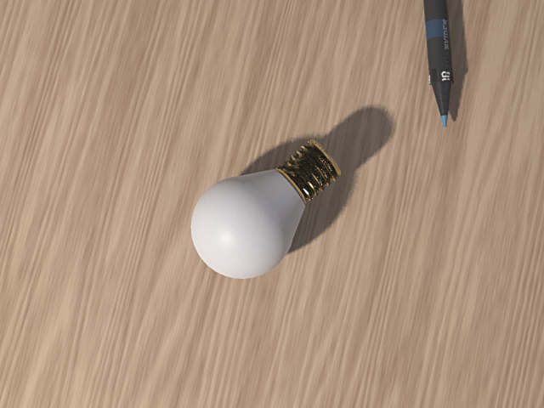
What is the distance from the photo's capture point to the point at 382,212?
0.583m

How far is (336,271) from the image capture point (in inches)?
22.71

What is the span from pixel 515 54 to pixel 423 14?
57mm

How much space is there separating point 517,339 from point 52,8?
1.041 feet

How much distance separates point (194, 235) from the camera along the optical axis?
1.776 feet

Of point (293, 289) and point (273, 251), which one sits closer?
point (273, 251)

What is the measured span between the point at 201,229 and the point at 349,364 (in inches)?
4.44

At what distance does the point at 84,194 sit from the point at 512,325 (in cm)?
24.5

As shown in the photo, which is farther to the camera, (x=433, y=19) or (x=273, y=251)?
(x=433, y=19)

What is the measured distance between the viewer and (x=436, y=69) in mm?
584

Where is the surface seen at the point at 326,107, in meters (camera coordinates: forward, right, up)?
(0.591, 0.031, 0.054)

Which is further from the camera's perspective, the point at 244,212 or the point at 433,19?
the point at 433,19

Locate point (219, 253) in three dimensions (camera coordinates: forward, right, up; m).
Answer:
(0.531, -0.026, -0.025)

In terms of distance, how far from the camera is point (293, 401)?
0.565 metres

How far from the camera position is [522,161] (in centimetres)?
59.1

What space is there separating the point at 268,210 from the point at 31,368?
0.509 ft

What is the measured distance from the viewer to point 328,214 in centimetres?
58.2

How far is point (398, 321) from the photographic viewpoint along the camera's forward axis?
57.4cm

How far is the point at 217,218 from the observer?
528mm

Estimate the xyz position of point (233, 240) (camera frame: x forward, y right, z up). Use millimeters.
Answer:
(526, -19, -18)
